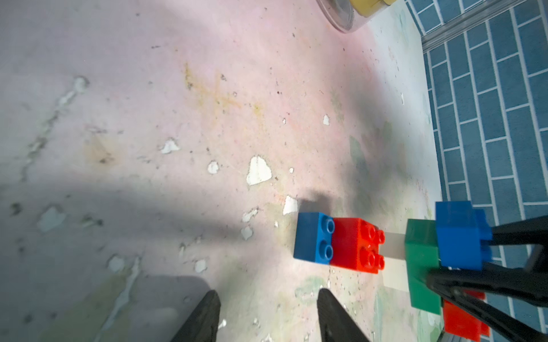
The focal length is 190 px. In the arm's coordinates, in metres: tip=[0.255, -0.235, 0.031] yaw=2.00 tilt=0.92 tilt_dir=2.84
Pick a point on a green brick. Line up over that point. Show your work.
Green brick: pixel (421, 240)
Going straight down, the gripper lands at: (246, 282)
Offset right in the picture ≈ 0.110 m
Offset up in the picture ≈ 0.018 m
Picture right, in the arm's axes = (cos(yaw), sin(yaw)) = (cos(2.00), sin(2.00)) = (-0.416, 0.909)
Picture up, in the arm's axes = (-sin(yaw), cos(yaw)) = (-0.909, -0.416)
Move = offset right × picture right + offset up × picture up = 0.110 × (-0.416, 0.909) + 0.018 × (-0.909, -0.416) = (-0.062, 0.093) m
Target = tip + move = (0.255, -0.235) + (-0.062, 0.093) = (0.193, -0.142) m
Distance to move = √((-0.062)² + 0.093²) = 0.112 m
Lined up before moving (within 0.02 m)? 0.112 ≥ 0.02, so no
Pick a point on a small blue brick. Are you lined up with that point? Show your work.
Small blue brick: pixel (314, 223)
Going straight down, the gripper lands at: (246, 282)
Offset right in the picture ≈ 0.042 m
Offset up in the picture ≈ 0.029 m
Picture right, in the arm's axes = (cos(yaw), sin(yaw)) = (cos(2.00), sin(2.00)) = (-0.416, 0.909)
Picture up, in the arm's axes = (-sin(yaw), cos(yaw)) = (-0.909, -0.416)
Move = offset right × picture right + offset up × picture up = 0.042 × (-0.416, 0.909) + 0.029 × (-0.909, -0.416) = (-0.044, 0.026) m
Target = tip + move = (0.255, -0.235) + (-0.044, 0.026) = (0.211, -0.209) m
Distance to move = √((-0.044)² + 0.026²) = 0.051 m
Lined up (within 0.02 m)? 0.051 ≥ 0.02, so no
